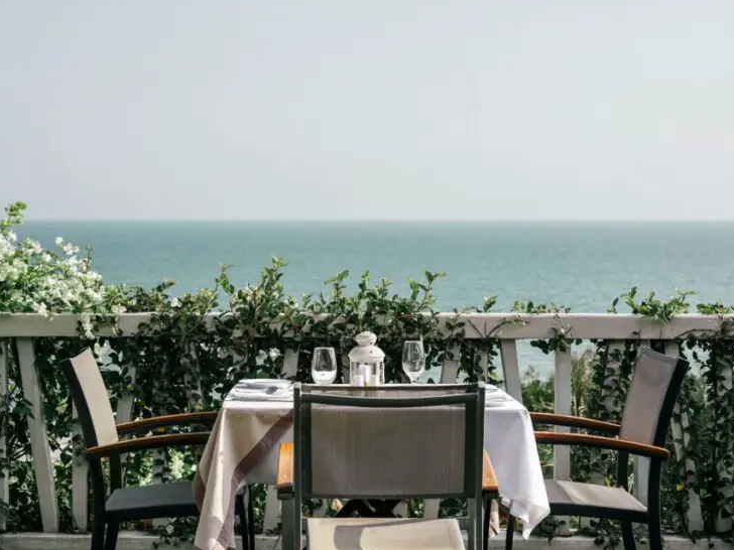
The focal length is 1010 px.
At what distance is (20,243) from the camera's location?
14.2ft

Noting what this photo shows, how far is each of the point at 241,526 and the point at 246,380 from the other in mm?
564

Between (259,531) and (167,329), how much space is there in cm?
89

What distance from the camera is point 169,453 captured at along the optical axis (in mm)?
4045

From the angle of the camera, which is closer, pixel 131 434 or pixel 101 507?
pixel 101 507

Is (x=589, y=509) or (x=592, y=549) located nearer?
(x=589, y=509)

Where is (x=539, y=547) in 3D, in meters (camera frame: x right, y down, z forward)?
(0.67, 1.05, 3.93)

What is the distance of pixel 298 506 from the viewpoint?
2.57 meters

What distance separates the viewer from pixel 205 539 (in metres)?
2.93

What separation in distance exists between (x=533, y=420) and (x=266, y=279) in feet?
3.80

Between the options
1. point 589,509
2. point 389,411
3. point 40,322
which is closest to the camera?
point 389,411

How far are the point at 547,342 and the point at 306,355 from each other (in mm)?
942

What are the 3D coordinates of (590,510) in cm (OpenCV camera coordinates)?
(70, 73, 318)

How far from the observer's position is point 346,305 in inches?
155

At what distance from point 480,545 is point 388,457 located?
0.32 meters

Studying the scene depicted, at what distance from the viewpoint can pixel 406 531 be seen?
2.84 metres

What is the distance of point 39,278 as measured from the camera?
13.7 ft

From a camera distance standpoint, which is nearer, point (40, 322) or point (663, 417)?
point (663, 417)

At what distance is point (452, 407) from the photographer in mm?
2568

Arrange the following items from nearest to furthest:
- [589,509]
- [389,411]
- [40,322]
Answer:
[389,411]
[589,509]
[40,322]

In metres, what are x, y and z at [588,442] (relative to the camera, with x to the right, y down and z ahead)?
(0.70, 0.53, 3.25)

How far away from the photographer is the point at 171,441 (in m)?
3.27

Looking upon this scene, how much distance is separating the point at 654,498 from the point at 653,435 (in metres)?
0.20
